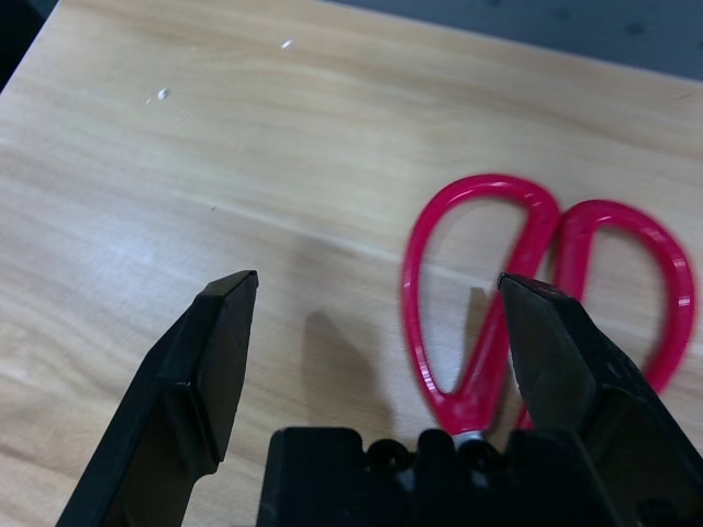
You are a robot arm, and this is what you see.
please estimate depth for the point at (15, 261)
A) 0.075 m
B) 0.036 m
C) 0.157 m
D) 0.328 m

C

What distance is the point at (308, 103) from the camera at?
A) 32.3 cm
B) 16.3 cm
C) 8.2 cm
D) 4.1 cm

B

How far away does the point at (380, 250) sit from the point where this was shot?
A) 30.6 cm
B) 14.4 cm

B

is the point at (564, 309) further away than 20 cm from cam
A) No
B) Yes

A

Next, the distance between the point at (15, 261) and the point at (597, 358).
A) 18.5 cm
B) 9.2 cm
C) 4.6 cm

A

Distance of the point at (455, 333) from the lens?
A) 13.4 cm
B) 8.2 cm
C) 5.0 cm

A

